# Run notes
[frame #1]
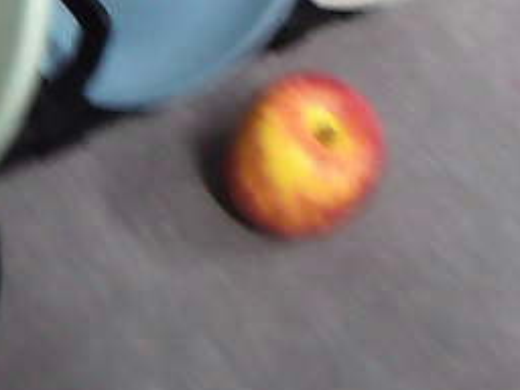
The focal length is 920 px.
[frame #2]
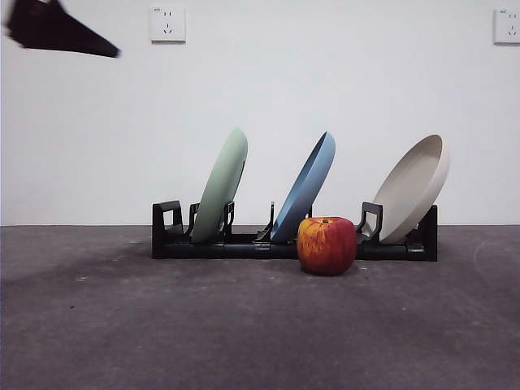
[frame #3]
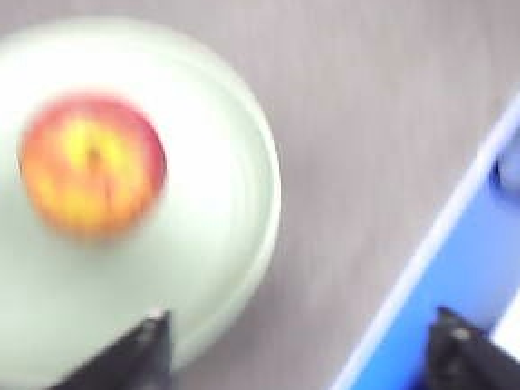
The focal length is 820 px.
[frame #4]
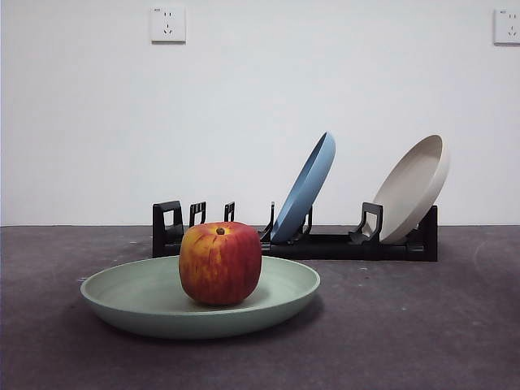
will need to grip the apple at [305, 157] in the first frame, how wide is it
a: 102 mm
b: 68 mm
b
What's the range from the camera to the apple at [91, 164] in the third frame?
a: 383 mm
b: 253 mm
a
